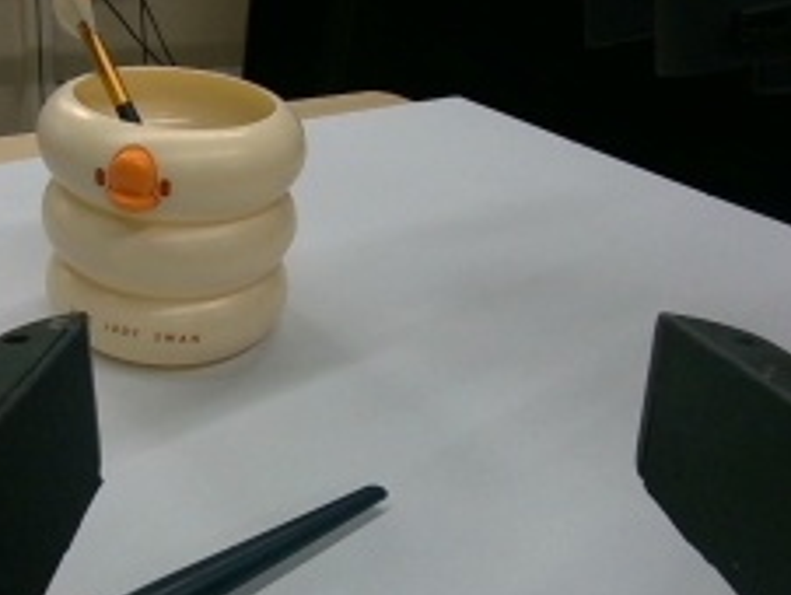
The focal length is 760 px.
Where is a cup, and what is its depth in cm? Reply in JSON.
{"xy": [166, 204], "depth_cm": 26.2}
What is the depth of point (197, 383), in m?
0.303
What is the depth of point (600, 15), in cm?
29.2
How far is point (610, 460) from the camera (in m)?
0.296
